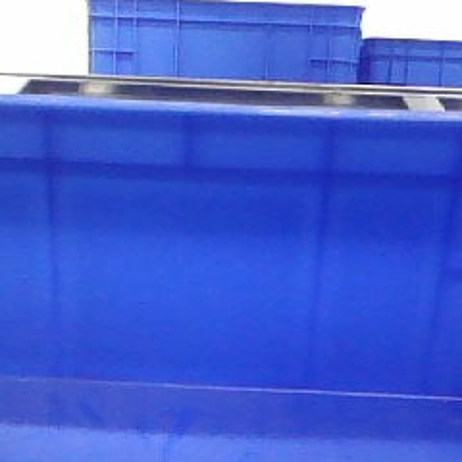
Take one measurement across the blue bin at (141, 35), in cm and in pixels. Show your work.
Actual size ~ 42.3 cm
Edge pixels: (89, 34), (359, 45)
Apparent size = sqrt((359 - 89)**2 + (45 - 34)**2) = 270 px
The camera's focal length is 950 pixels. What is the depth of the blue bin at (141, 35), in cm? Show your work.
Distance = focal length * actual size / apparent size = 950 * 42.3 / 270 = 148.8 cm
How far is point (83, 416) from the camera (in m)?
0.500
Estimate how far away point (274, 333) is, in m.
0.512
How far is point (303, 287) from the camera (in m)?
0.500
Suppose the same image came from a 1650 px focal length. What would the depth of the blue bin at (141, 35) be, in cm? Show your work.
Distance = focal length * actual size / apparent size = 1650 * 42.3 / 270 = 258.5 cm
